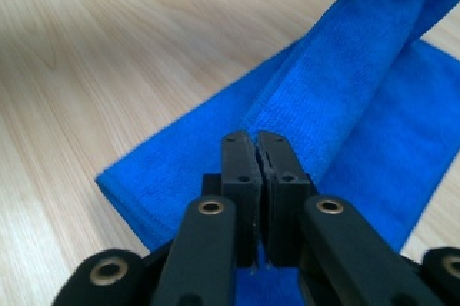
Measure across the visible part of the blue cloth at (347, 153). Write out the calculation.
Actual size ≈ 15.6 cm
Endpoints: (274, 56), (408, 233)
Size in pixels = √((408 - 274)² + (233 - 56)²) = 222 px
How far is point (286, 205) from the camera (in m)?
0.076
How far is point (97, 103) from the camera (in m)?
0.215
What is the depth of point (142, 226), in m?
0.161
